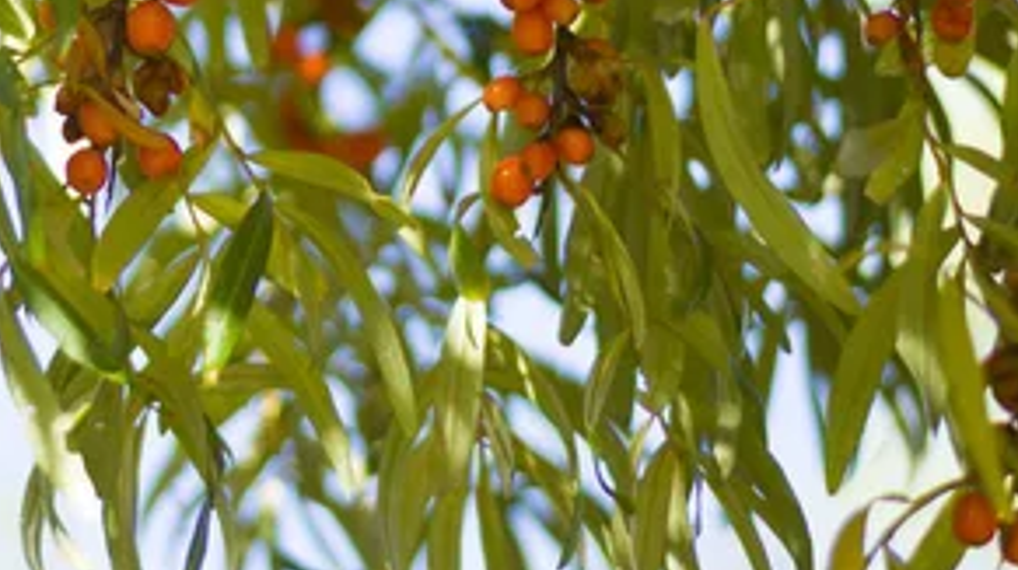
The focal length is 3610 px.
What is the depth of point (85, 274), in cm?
59.5
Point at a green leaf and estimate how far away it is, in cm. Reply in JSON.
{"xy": [757, 187], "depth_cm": 57.8}
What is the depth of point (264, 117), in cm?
83.5
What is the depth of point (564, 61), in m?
0.620
